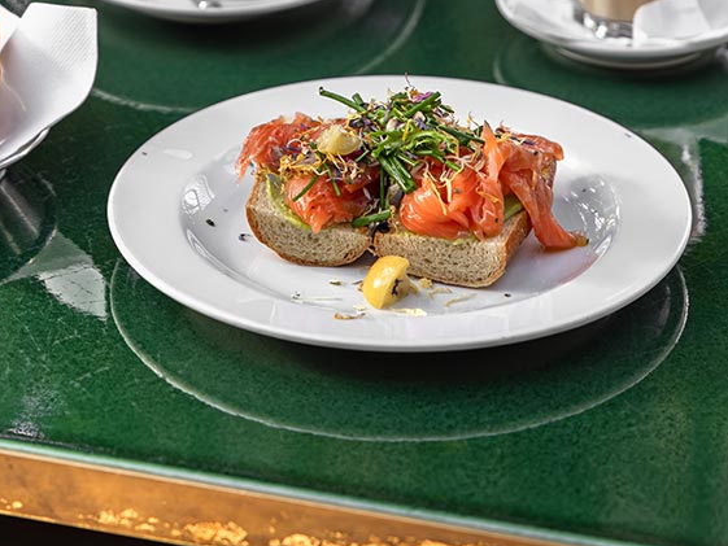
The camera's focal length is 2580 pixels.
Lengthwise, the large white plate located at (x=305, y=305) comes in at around 0.3 metres.
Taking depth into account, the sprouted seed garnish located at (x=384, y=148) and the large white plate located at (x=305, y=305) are 0.1 metres apart.
